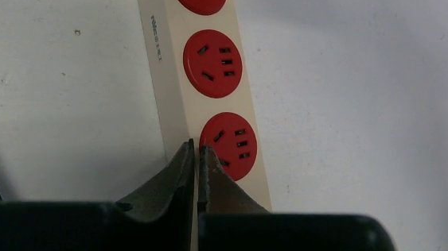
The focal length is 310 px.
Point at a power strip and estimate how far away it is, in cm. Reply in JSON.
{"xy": [200, 84], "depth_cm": 15.6}
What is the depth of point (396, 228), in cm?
31.4
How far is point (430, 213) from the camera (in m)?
0.360
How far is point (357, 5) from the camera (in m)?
0.318
